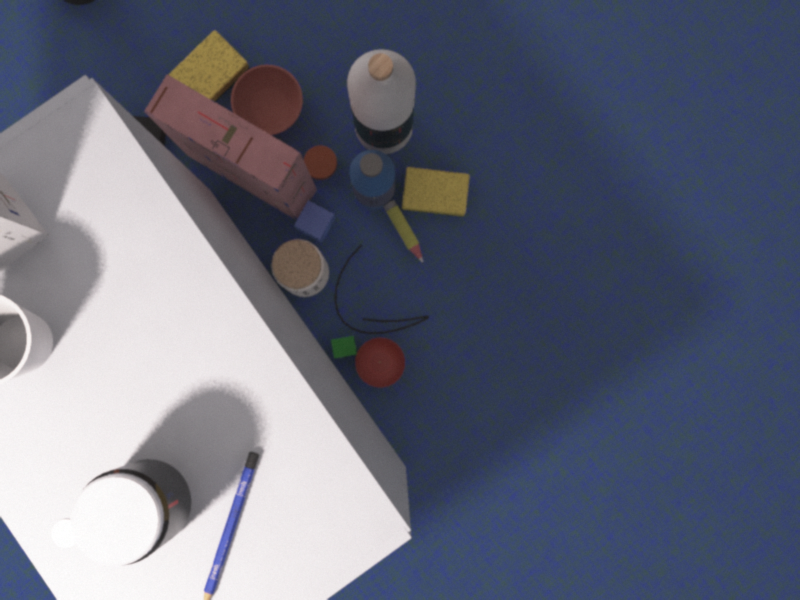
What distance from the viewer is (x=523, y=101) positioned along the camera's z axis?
1573 millimetres

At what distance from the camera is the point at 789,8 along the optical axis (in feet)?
5.194

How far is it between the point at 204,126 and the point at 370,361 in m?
0.410

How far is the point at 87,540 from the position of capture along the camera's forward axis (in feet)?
2.687

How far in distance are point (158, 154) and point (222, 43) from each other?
510 mm

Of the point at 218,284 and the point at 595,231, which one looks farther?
the point at 595,231

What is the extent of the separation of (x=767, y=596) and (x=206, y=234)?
3.371ft

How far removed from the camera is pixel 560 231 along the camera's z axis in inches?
61.41

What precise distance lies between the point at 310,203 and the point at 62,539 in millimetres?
708

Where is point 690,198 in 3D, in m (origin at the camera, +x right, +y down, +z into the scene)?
(0.437, -0.153, 1.563)

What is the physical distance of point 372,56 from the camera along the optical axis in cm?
126.0

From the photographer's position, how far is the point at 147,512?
820mm

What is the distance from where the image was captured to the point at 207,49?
154.7 centimetres

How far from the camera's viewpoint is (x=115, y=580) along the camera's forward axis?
93.1cm

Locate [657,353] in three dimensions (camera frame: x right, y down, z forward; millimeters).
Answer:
(384, 80, 1548)

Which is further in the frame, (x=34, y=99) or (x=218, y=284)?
(x=34, y=99)

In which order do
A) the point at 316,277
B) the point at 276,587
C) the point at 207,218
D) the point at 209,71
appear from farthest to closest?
the point at 209,71 > the point at 316,277 > the point at 207,218 > the point at 276,587
